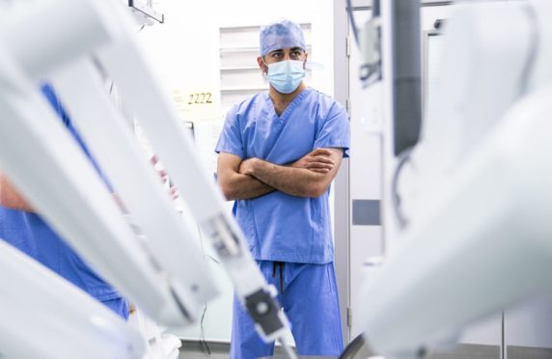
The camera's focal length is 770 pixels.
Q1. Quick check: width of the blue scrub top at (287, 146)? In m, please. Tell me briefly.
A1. The real width of the blue scrub top at (287, 146) is roughly 0.51 m.

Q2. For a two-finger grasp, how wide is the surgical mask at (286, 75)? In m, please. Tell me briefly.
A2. The width of the surgical mask at (286, 75) is 0.15 m.

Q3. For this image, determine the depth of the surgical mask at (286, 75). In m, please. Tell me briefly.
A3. The camera is separated from the surgical mask at (286, 75) by 3.04 m.

